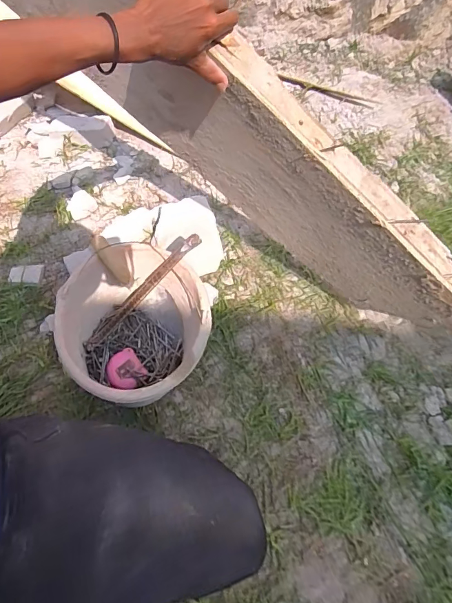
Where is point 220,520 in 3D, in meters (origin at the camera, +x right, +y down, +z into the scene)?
(-0.020, 0.243, 0.565)

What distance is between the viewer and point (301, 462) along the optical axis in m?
0.86

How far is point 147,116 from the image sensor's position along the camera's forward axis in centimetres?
63.3

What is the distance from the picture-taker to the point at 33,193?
991 mm

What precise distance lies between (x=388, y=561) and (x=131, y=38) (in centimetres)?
89.7

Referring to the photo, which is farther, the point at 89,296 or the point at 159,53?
the point at 89,296

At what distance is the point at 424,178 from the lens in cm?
138.6

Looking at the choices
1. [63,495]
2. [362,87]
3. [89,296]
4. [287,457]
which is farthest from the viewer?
[362,87]

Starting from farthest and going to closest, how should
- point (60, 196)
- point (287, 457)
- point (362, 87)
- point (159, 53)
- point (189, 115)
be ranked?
1. point (362, 87)
2. point (60, 196)
3. point (287, 457)
4. point (189, 115)
5. point (159, 53)

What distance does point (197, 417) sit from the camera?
84.1 centimetres

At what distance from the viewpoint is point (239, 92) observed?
451mm

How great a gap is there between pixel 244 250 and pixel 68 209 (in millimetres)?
477

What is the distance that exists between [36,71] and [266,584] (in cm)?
81.0

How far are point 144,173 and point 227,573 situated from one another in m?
0.90

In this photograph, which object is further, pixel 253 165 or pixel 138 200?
pixel 138 200

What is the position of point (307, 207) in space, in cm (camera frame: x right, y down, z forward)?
(12.2, -16.2, 65.6)

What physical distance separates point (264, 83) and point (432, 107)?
1.36m

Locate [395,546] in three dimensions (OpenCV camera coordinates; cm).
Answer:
(25.5, 37.5, 86.9)

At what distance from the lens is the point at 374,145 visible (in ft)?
4.60

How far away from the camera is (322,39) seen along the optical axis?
161.6 centimetres

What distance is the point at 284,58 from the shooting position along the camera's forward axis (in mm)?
1535

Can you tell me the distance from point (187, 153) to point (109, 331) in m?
0.39
